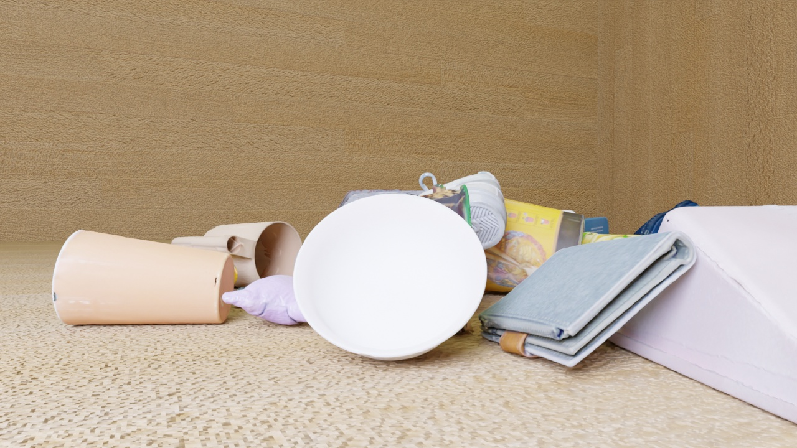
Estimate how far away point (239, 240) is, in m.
0.65
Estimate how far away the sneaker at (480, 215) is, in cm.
60.4
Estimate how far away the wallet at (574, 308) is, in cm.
36.9
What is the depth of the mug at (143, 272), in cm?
47.2
